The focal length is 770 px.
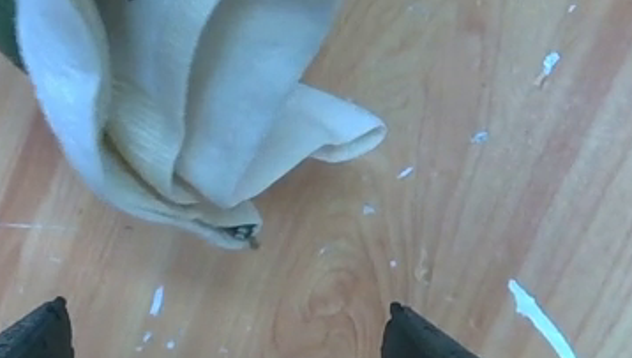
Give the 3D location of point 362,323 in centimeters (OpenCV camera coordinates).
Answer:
(1.2, 3.9, 20.7)

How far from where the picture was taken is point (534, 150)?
0.207 meters

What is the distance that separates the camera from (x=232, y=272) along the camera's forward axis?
215mm

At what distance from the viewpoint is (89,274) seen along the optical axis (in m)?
0.222

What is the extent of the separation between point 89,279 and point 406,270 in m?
0.093

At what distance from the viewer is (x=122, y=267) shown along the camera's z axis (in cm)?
22.0

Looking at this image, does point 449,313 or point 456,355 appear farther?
point 449,313

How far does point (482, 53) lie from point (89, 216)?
12.2 cm

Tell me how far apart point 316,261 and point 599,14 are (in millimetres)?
98

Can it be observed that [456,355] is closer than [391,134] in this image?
Yes

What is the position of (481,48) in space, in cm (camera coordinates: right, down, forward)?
(4.4, -3.5, 21.4)

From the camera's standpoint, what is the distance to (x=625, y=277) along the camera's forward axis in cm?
19.8

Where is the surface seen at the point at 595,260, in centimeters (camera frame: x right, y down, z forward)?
(7.0, 2.1, 20.0)

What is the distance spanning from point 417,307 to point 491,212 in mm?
32

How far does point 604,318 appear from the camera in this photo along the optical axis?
0.648 feet

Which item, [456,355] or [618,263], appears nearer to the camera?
[456,355]

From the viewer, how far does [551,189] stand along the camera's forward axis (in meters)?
0.205

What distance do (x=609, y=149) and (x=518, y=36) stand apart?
0.038 m

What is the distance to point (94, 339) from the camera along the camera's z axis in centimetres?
21.8

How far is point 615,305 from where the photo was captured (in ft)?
0.648
